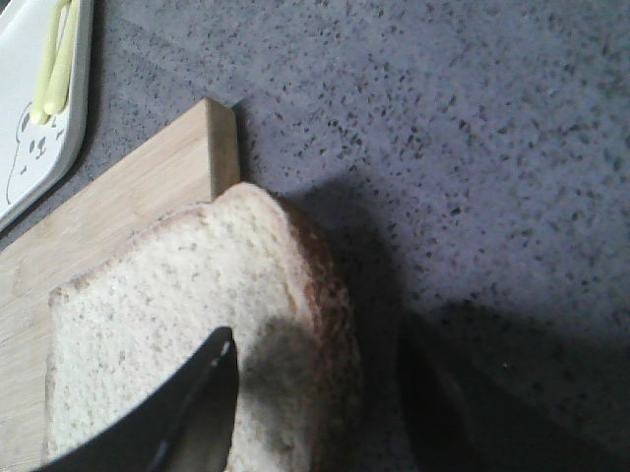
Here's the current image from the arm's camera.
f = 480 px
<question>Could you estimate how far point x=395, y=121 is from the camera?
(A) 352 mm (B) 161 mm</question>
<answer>(B)</answer>
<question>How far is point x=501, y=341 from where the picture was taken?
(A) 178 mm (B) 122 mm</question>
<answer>(B)</answer>
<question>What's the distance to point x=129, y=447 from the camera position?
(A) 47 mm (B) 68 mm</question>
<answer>(B)</answer>
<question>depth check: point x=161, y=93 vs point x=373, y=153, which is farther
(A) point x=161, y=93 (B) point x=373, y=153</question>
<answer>(A)</answer>
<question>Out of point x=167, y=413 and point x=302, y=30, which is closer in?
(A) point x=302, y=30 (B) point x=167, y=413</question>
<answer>(B)</answer>
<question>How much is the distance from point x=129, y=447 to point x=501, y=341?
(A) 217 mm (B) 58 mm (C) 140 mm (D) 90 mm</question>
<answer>(D)</answer>
